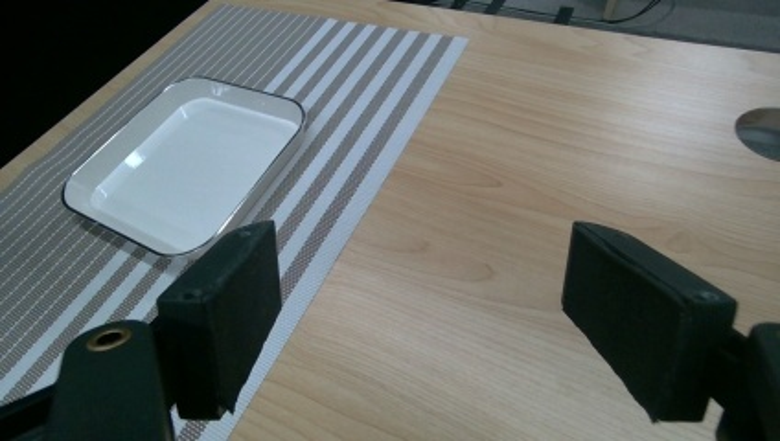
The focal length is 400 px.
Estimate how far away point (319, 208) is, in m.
0.273
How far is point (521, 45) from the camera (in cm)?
33.9
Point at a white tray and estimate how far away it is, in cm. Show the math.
Pixel: (184, 160)
Edges: (122, 234), (235, 87)
Size in pixels = √((235 - 122)² + (234 - 87)²) = 185 px
True size ≈ 14.8 cm
Distance from the camera = focal length · true size / size in pixels = 400 · 14.8 / 185 = 32.0 cm
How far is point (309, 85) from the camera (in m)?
0.349
